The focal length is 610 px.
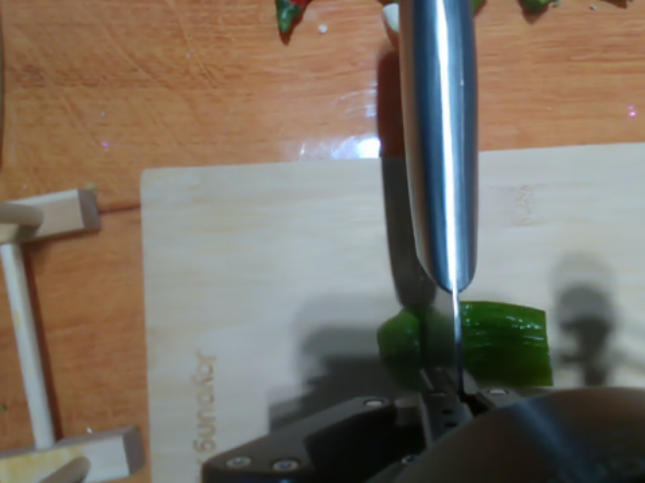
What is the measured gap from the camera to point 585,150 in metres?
0.278

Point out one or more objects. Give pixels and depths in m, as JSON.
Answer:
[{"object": "wooden cutting board", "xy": [239, 269], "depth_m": 0.282}, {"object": "knife", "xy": [441, 134], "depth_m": 0.172}]

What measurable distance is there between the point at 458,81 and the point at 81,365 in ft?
0.751

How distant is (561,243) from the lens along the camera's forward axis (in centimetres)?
27.5

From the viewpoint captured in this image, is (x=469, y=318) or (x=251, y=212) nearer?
(x=469, y=318)

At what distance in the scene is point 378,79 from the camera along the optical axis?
297 millimetres

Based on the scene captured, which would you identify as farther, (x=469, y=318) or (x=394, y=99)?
(x=394, y=99)

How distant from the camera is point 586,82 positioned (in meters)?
0.292

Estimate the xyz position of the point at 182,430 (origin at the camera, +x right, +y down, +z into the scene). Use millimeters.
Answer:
(-64, 87, 282)

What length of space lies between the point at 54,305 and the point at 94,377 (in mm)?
41

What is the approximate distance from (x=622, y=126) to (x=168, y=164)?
22.1 centimetres

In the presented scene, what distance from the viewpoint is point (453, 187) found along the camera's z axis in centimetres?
17.3

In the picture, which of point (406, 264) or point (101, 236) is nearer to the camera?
point (406, 264)

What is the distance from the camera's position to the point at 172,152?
30.1cm

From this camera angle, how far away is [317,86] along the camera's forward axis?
0.980 ft

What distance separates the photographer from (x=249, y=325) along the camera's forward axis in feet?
0.922

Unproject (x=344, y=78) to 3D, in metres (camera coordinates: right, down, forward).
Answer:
(0.011, -0.080, 0.298)

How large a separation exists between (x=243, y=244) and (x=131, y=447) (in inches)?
4.29
